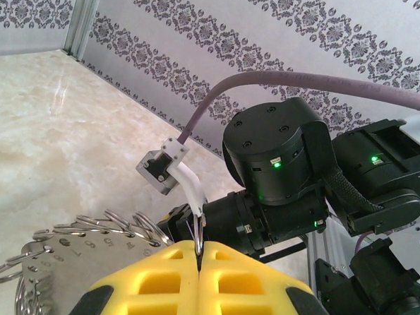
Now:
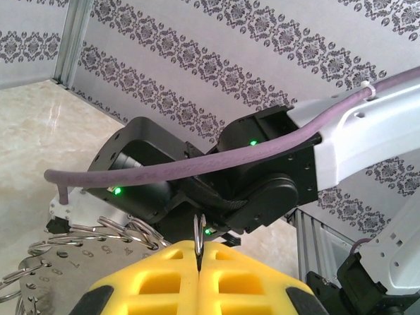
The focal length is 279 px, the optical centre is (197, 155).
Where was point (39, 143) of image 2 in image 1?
[49, 111]
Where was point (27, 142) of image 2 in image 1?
[36, 109]
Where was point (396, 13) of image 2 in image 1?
out of view
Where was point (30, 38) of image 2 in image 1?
[42, 3]
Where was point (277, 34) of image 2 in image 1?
[301, 14]
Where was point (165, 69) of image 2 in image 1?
[180, 45]
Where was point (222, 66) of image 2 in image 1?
[240, 45]
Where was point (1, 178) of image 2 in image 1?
[10, 143]
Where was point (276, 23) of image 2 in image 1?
[300, 1]
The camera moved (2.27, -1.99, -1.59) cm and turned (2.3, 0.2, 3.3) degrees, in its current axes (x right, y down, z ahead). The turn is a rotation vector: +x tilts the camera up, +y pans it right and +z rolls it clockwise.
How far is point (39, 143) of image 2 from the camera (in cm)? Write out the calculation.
Match in image 1: (49, 111)
Lens distortion: small
With the camera's turn undone = (49, 111) rotated by (-2.3, -0.2, -3.3) degrees = (47, 131)
Shift in y = 131 - 143 = -12 px
Pixels from centre = 131 - 155 = -24 px
Depth = (focal length * move down - pixels from centre * move ahead) / shift = (279 * (-1.99) - (-24) * (-1.59)) / (-12) = (-555.21 - 38.16) / (-12) = -593.37 / (-12) = 49.4 cm
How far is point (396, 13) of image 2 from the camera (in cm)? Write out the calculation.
Match in image 1: out of view, so can't triangulate
Depth by eye ≈ 52.3 cm
